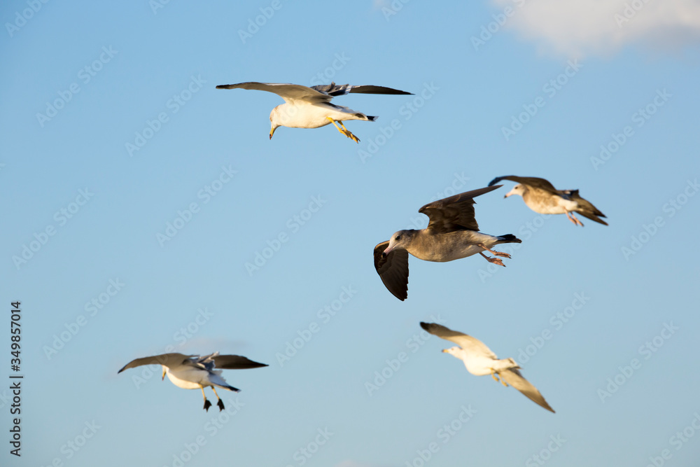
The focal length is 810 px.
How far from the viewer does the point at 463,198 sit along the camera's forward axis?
14.9 meters

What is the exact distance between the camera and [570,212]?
1323 cm

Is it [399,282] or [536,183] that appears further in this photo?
[399,282]

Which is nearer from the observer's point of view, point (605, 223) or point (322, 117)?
point (605, 223)

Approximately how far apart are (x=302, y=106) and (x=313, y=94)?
2.34ft

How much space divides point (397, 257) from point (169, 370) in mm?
6726

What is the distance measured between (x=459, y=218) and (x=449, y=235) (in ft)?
1.33

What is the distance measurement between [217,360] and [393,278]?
19.7 feet

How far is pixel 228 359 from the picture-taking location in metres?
14.8

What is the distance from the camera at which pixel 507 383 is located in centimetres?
1420

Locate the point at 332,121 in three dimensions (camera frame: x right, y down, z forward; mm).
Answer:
(-372, -2333, 16969)

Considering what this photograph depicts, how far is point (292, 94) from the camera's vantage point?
55.1 feet

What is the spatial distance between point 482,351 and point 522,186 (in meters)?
2.97

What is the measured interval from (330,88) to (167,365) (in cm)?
654

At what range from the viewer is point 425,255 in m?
16.8

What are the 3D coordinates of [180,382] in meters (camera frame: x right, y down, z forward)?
(-3.11, 2.73, 14.94)

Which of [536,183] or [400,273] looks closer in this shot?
[536,183]

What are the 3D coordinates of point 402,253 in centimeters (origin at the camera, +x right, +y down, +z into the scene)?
(127, 49, 1962)

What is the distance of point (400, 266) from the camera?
1962 centimetres

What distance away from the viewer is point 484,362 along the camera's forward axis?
1378cm

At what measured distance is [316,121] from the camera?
17172 mm
